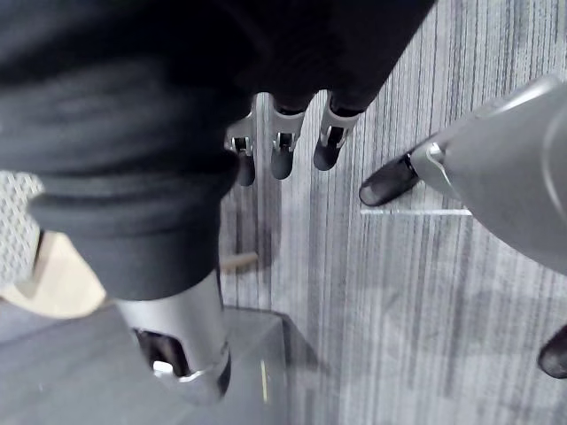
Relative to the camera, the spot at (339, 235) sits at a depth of 61.9 cm.
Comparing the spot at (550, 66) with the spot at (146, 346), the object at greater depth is the spot at (550, 66).
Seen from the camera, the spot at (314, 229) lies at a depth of 64.1 cm.
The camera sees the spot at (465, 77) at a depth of 48.8 cm.
